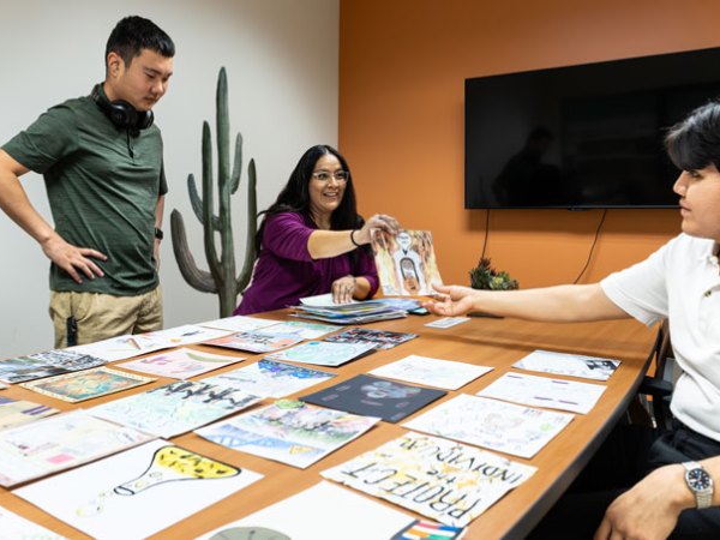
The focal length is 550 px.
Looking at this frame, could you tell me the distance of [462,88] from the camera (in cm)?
370

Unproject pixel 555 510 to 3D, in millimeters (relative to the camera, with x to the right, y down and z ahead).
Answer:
(388, 479, 1088)

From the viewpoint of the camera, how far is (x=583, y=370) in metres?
1.23

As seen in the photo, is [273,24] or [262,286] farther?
[273,24]

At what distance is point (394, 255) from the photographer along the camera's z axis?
1743 mm

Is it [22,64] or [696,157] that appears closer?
[696,157]

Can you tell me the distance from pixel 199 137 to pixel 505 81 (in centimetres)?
189

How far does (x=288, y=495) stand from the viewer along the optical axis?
0.69m

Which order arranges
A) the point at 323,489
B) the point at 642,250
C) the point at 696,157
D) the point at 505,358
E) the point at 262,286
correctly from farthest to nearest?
the point at 642,250, the point at 262,286, the point at 505,358, the point at 696,157, the point at 323,489

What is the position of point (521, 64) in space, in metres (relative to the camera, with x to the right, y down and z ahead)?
(1.02, -1.30, 3.46)

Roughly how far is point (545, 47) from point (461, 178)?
95 cm

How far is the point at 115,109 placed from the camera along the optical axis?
192 cm

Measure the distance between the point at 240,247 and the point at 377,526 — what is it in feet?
9.88

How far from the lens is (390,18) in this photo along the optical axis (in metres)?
3.99

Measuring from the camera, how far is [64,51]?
2567 millimetres

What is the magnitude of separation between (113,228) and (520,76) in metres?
2.57

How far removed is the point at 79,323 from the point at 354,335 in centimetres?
99

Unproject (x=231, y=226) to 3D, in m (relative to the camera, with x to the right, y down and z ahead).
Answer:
(-0.78, -0.27, 3.39)

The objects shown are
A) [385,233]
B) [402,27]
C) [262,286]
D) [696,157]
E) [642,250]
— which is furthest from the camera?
[402,27]

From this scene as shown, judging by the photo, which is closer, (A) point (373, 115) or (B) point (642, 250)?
(B) point (642, 250)

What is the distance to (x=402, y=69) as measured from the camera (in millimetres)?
3955

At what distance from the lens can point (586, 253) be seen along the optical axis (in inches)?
130

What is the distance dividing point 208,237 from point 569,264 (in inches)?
85.9
